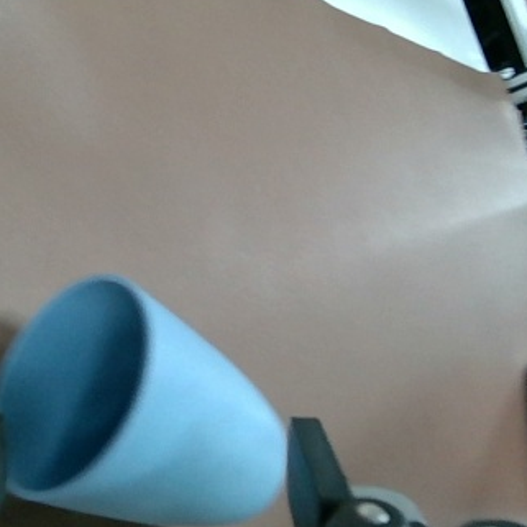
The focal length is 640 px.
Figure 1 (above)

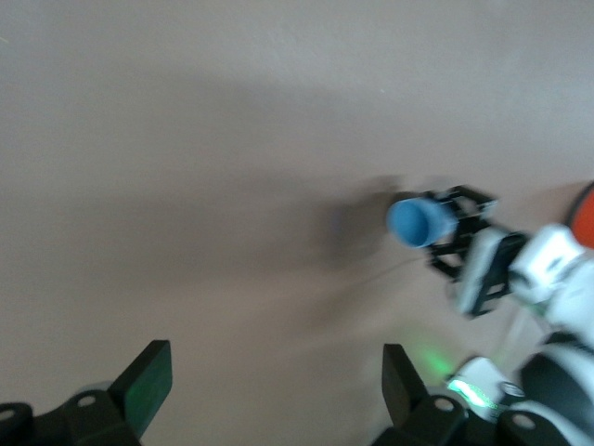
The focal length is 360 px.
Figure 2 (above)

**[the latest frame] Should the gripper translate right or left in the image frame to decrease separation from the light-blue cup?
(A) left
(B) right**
(B)

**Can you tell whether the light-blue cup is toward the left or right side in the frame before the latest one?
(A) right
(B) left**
(B)

